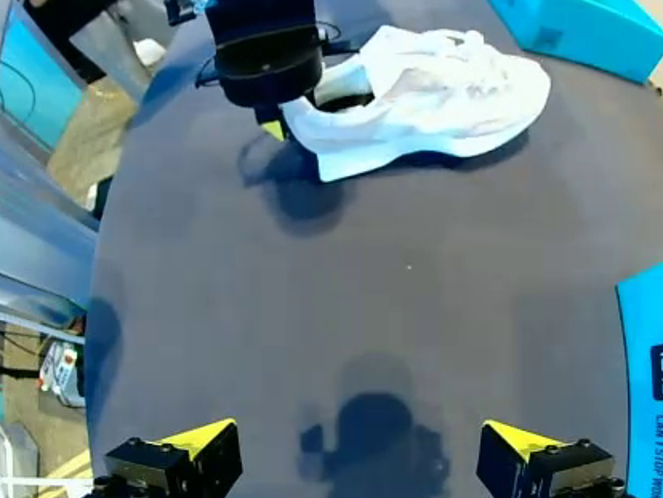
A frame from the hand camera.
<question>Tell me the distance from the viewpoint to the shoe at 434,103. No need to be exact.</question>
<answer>29 cm.</answer>
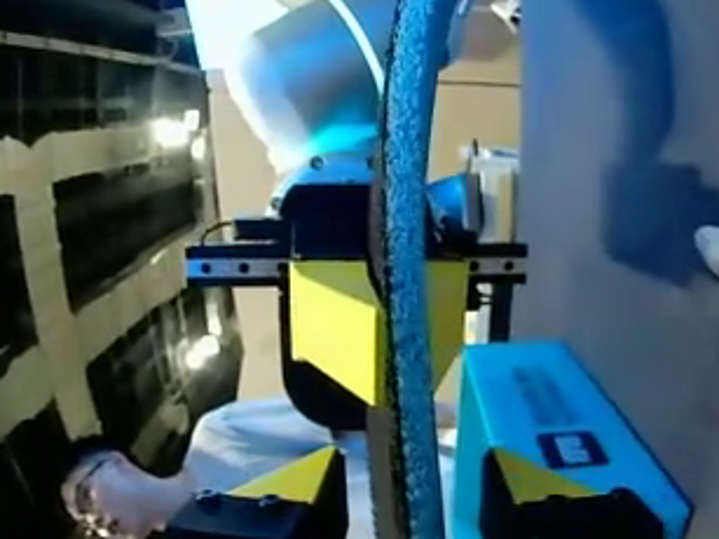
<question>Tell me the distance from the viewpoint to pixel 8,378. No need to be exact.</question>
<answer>321 cm.</answer>
